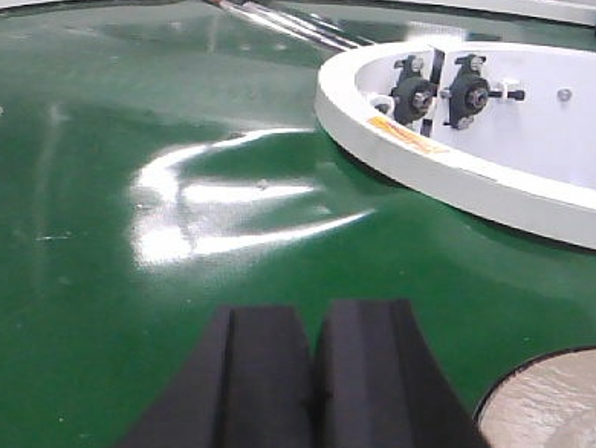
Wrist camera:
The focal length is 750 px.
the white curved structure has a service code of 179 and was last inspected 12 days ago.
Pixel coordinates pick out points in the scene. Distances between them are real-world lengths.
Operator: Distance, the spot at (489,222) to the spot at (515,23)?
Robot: About 99.4 cm apart.
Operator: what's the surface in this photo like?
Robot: it's a smooth, shiny dark green surface with bright light reflecting off it.
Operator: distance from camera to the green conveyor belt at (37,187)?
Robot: The camera is 54.7 cm from the green conveyor belt at (37,187).
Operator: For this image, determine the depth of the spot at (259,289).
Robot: It's about 45.3 cm away.
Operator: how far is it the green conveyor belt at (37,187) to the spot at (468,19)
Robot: Just about 108.3 cm.
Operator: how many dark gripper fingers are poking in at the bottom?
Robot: there are two dark fingers.
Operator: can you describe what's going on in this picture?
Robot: a gripper's dark fingers reach in from the bottom over a glossy green surface. a curved white structure with dark metal fittings sits at the upper right, and part of a round beige thing with a dark rim shows in the bottom right corner. there are bright reflections on the green to the left of the middle.
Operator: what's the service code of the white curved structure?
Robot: its service code is 179.
